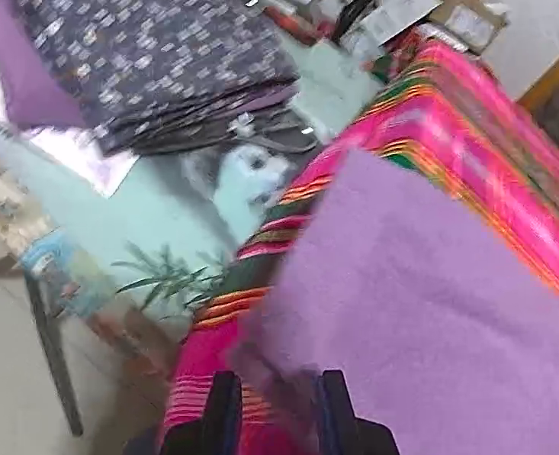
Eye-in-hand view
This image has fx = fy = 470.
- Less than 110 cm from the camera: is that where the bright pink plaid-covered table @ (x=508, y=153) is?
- Yep.
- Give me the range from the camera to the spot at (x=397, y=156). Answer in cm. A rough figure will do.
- Roughly 32 cm.
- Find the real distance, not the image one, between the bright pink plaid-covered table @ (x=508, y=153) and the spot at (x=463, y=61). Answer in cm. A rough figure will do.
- Roughly 23 cm.
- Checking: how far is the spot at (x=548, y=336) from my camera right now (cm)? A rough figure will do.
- Roughly 24 cm.
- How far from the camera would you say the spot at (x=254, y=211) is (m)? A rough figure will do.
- Roughly 0.39 m.
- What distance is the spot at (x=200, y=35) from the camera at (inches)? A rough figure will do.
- Roughly 15 in.
